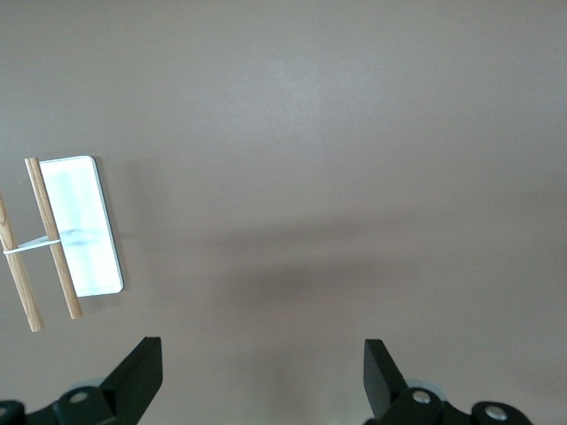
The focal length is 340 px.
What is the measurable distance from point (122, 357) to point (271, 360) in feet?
0.926

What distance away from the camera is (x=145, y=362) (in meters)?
0.133

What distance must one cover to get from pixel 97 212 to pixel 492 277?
684 mm

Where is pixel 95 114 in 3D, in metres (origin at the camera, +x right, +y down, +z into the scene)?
(-0.309, -0.165, 0.552)

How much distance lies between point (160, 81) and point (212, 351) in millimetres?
475

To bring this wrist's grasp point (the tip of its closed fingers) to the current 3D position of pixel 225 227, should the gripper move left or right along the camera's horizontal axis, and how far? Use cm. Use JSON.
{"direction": "left", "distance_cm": 9.3}

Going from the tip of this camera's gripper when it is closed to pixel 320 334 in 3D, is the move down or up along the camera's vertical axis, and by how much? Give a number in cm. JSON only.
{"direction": "down", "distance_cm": 15.0}

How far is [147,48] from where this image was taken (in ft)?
1.730

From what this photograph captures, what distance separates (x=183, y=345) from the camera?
63.3 cm

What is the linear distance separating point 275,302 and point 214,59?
0.412 meters

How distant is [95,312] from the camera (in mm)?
626

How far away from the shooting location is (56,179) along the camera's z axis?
1.876ft

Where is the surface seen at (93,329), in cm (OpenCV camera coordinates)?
(-35.9, 21.1, 63.4)

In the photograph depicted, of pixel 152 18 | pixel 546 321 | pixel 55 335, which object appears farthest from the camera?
pixel 55 335

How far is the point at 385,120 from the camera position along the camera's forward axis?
536mm

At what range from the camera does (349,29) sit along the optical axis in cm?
51.1

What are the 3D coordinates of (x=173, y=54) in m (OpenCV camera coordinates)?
(-0.175, -0.251, 0.528)

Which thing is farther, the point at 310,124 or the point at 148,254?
the point at 148,254

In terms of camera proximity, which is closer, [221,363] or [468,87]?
[468,87]

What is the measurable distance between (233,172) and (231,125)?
0.245ft

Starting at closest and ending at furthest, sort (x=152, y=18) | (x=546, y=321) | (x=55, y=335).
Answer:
(x=152, y=18) → (x=546, y=321) → (x=55, y=335)

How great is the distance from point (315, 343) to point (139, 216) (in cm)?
38.4

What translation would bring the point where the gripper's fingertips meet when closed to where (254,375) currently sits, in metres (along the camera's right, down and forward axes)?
(-0.049, 0.237, 0.477)

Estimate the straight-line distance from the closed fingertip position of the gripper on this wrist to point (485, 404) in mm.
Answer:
95

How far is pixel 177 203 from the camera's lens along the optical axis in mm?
577

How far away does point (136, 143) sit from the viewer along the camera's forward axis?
0.559 m
